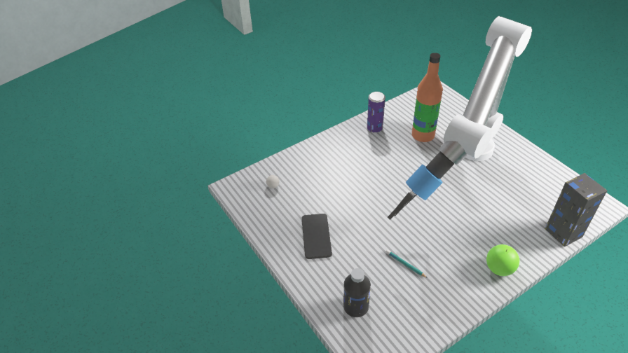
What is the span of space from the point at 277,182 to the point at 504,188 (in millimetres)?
672

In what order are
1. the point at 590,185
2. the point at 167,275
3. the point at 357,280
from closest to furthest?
1. the point at 357,280
2. the point at 590,185
3. the point at 167,275

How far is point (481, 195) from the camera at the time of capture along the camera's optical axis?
1555 millimetres

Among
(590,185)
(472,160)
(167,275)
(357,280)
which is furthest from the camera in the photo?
(167,275)

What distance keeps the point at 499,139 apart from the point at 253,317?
3.961 feet

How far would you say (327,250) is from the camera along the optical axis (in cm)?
142.2

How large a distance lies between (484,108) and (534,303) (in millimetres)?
1237

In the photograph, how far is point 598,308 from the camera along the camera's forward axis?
7.172 feet

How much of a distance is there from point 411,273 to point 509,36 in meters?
0.67

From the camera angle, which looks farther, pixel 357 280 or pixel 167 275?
pixel 167 275

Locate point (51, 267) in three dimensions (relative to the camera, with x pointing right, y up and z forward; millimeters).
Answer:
(-1193, -413, 2417)

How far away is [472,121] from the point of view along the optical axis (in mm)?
1303

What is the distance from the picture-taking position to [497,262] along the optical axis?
1316mm

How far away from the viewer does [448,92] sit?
190.5cm

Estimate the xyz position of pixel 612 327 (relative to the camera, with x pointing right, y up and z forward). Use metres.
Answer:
(1.192, -0.604, 2.125)

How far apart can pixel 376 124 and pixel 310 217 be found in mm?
422

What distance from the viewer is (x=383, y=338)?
4.096 feet

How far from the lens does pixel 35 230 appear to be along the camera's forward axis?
2.57 metres

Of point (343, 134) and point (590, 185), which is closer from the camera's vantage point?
point (590, 185)

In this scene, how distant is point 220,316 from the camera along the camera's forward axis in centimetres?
221.3

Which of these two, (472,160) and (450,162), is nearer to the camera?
(450,162)

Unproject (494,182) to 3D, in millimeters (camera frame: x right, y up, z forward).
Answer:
(539, -18, 1588)

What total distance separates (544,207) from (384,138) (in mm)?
529
